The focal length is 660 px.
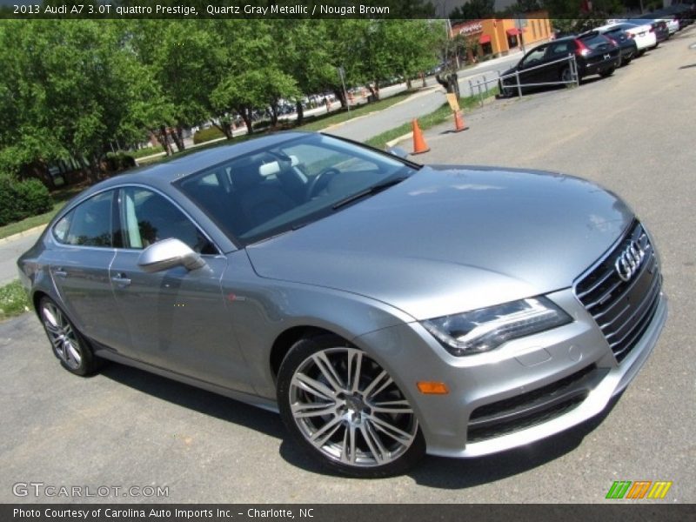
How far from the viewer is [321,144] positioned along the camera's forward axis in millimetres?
4707

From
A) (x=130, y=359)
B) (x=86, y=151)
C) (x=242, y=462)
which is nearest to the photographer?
(x=242, y=462)

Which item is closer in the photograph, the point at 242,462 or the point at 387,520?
the point at 387,520

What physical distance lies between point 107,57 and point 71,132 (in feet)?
11.3

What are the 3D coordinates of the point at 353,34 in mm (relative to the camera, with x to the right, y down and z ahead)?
(395, -15812, 45875)

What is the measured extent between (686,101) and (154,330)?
1132cm

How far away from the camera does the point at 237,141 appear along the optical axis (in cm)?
482

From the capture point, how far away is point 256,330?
3.28m

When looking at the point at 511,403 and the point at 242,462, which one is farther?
the point at 242,462

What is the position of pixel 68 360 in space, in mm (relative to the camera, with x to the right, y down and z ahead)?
(-2306, 821, 5422)

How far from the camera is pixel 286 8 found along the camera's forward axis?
143ft

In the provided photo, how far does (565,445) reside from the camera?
3.07m

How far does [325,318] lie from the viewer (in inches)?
114

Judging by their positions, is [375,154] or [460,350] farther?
[375,154]

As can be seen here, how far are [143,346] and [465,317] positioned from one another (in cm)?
237

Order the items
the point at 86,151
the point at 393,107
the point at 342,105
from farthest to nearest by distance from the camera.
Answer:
the point at 342,105
the point at 393,107
the point at 86,151

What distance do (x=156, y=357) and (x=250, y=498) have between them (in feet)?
4.22

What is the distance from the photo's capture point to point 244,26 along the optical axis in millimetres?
40625

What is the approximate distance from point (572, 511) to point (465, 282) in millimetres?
1013

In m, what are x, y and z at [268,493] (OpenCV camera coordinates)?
(-0.39, 1.15, 3.24)

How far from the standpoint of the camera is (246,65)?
40.0m

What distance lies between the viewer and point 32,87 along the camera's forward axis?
25844 mm

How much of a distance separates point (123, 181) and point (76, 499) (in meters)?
2.03
